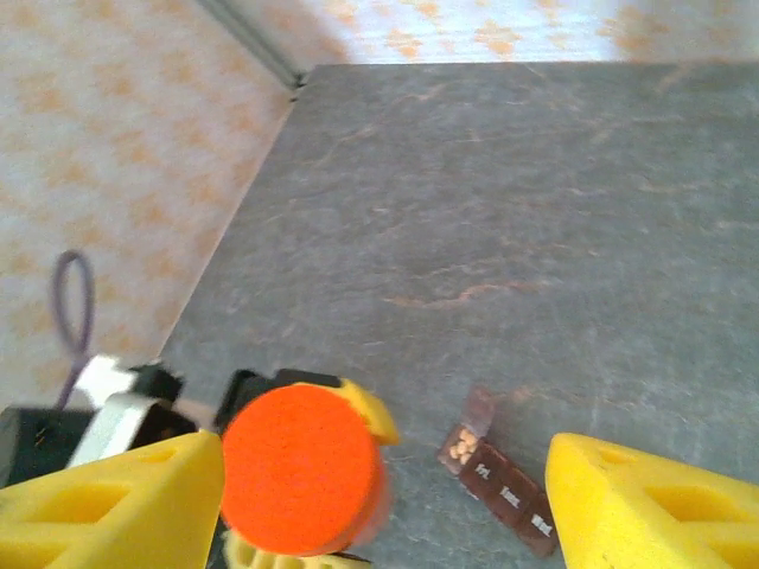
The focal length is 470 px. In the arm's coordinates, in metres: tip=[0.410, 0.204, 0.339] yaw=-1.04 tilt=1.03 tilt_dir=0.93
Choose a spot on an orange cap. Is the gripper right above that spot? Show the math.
Orange cap: pixel (303, 468)
Going straight down, the gripper lands at: (625, 490)
Error right in the picture: about -0.051 m
Error up in the picture: about 0.001 m
Picture right, in the arm's axes = (cos(yaw), sin(yaw)) = (cos(-1.04), sin(-1.04)) = (0.506, -0.862)
Picture up, in the arm's axes = (-sin(yaw), cos(yaw)) = (0.862, 0.506)
Move = error right * picture right + error up * picture up = -0.051 * (0.506, -0.862) + 0.001 * (0.862, 0.506) = (-0.025, 0.044) m
New position = tip + move = (0.410, 0.204) + (-0.025, 0.044) = (0.385, 0.248) m
Distance to move = sqrt((-0.025)^2 + 0.044^2) = 0.051 m
Lined up (within 0.02 m)? 0.051 >= 0.02, so no
